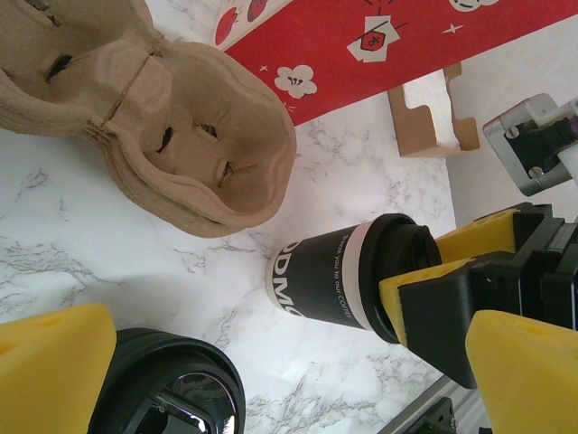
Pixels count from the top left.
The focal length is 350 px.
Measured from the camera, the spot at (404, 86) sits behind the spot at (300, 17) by 28 cm.
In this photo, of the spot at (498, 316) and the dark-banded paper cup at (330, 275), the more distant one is the dark-banded paper cup at (330, 275).
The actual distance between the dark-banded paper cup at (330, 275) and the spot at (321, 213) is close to 14 cm.
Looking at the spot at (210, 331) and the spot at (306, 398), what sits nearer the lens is the spot at (210, 331).
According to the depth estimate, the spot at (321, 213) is 38 cm from the camera.
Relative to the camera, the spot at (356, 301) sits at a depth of 22 cm.
